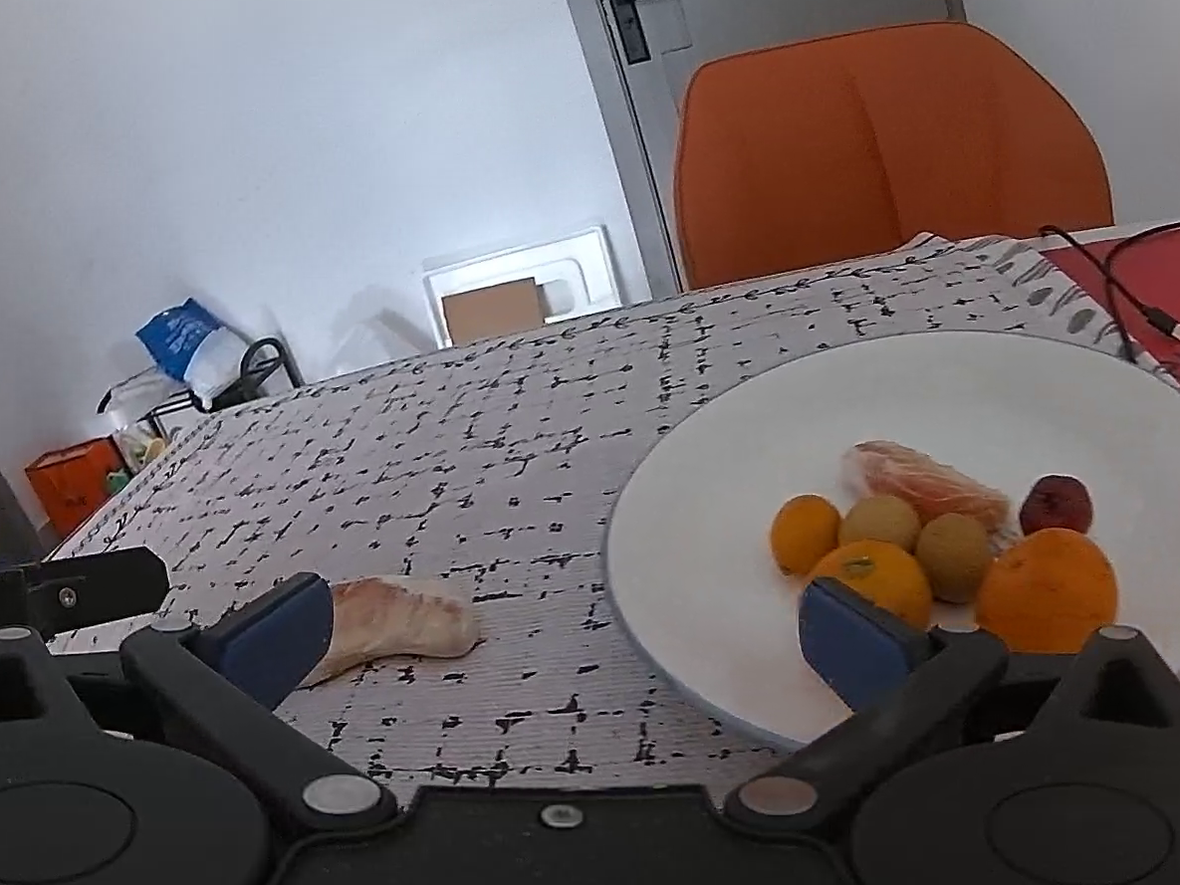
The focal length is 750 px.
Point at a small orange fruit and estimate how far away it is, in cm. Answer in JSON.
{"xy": [806, 534], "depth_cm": 22.5}
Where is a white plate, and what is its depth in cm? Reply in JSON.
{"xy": [840, 394], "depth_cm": 28.1}
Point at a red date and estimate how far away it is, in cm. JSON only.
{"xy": [1057, 506], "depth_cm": 18.7}
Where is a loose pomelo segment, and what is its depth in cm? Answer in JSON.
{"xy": [402, 623], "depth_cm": 25.9}
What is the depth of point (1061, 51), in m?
0.982
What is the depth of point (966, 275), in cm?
39.0
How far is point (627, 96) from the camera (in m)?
1.545
